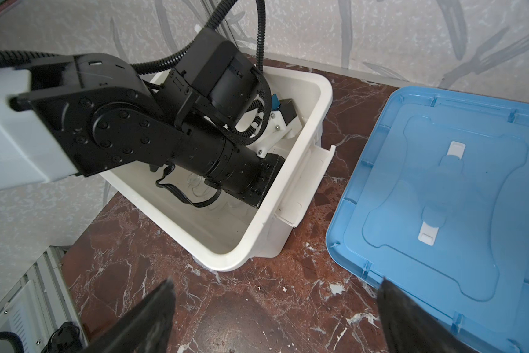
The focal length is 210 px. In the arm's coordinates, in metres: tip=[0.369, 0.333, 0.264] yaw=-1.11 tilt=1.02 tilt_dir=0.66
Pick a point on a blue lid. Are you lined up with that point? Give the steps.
Blue lid: pixel (461, 181)
Where the gripper would land, going straight down: (325, 295)
Error right in the picture ≈ 0.218 m
Error up in the picture ≈ 0.134 m
Picture right, in the arm's axes = (cos(yaw), sin(yaw)) = (cos(-1.11), sin(-1.11)) = (0.445, -0.896)
Picture up, in the arm's axes = (-sin(yaw), cos(yaw)) = (0.896, 0.445)
Move = error right × picture right + error up × picture up = 0.218 × (0.445, -0.896) + 0.134 × (0.896, 0.445) = (0.217, -0.136) m
New position = tip + move = (0.369, 0.333) + (0.217, -0.136) = (0.586, 0.197) m
Distance to move = √(0.217² + (-0.136)²) = 0.256 m
Lined up (within 0.02 m)? 0.256 ≥ 0.02, so no
